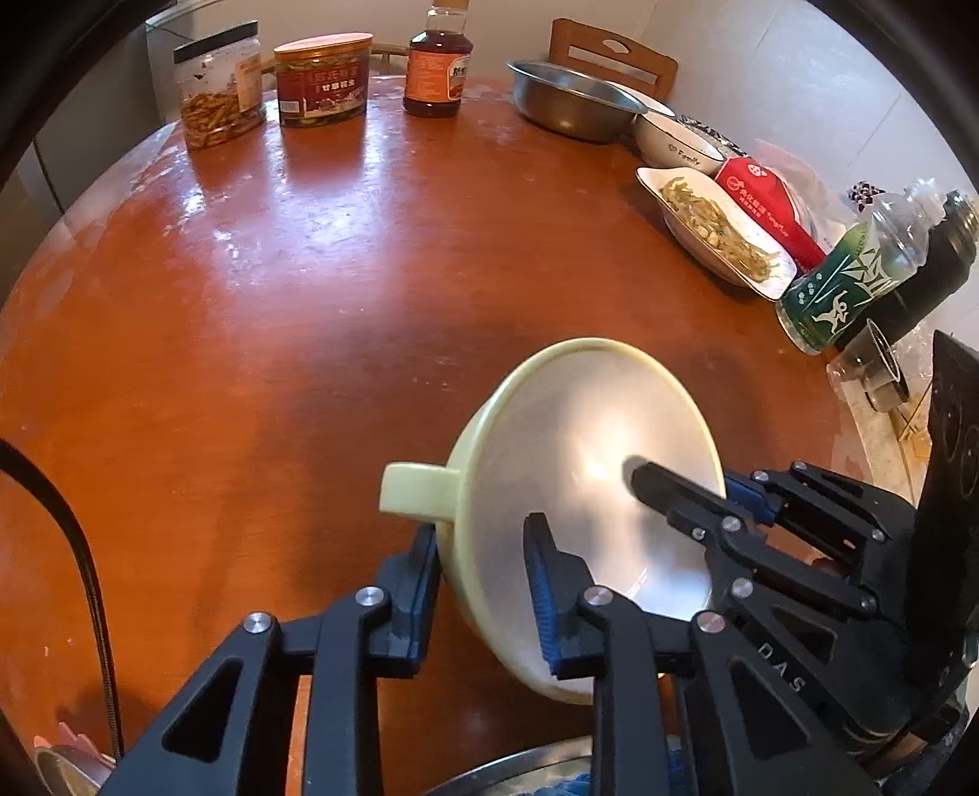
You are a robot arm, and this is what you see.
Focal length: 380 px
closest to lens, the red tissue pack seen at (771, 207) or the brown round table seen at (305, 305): brown round table
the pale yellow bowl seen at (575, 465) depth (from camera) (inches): 5.8
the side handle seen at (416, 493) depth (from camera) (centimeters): 8.7
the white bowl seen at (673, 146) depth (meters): 0.277
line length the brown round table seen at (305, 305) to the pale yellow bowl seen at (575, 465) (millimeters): 153
